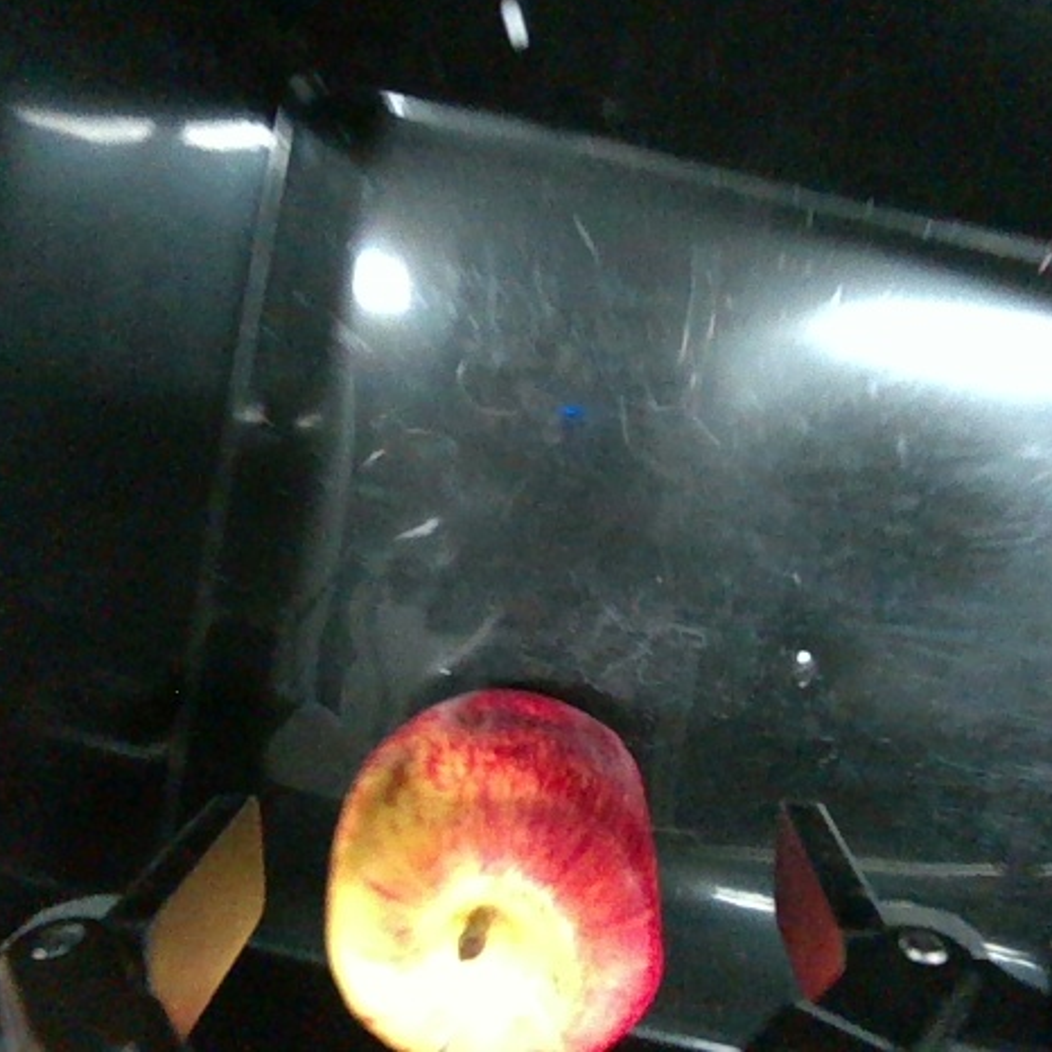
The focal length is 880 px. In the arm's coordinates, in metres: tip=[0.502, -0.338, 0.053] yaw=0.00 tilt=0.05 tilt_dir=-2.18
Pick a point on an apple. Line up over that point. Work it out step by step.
Apple: at (497, 868)
Where the gripper would land: (518, 850)
Gap right in the picture ≈ -0.003 m
Gap up in the picture ≈ 0.000 m
Picture right, in the arm's axes = (cos(yaw), sin(yaw)) = (cos(0.00), sin(0.00)) = (1.000, 0.000)
Picture up, in the arm's axes = (-sin(yaw), cos(yaw)) = (0.000, 1.000)
Move = gap right · picture right + gap up · picture up = -0.003 · (1.000, 0.000) + 0.000 · (0.000, 1.000) = (-0.003, 0.000) m
Target = tip + move = (0.502, -0.338) + (-0.003, 0.000) = (0.499, -0.338) m
Distance to move = √((-0.003)² + 0.000²) = 0.003 m
Already lined up (within 0.02 m)? 0.003 < 0.02, so yes
